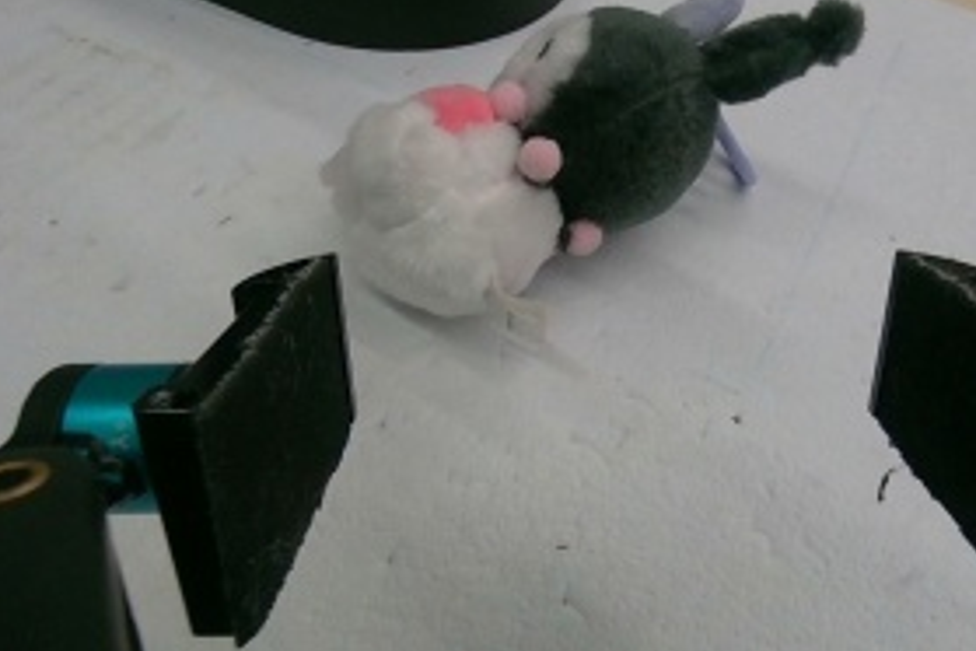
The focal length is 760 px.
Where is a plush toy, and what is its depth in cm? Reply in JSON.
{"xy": [484, 180], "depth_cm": 17.0}
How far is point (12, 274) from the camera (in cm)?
19.2
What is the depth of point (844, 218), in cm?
24.1
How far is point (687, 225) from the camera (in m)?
0.230
